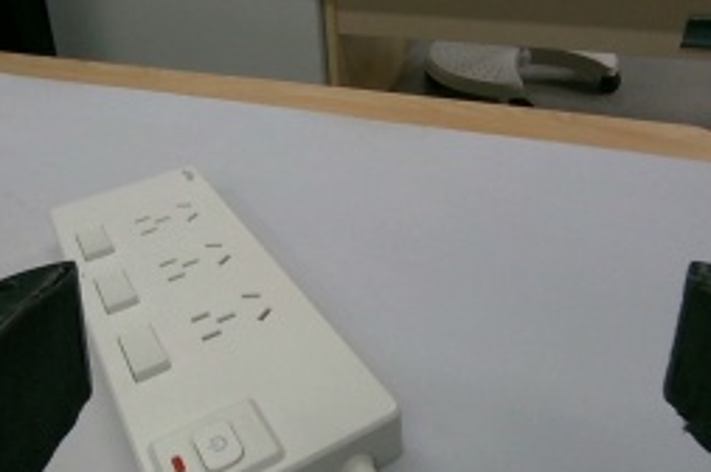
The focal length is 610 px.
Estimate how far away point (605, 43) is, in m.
1.326
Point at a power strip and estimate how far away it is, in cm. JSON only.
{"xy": [251, 400], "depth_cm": 21.4}
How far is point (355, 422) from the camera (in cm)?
20.5
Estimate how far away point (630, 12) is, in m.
1.269
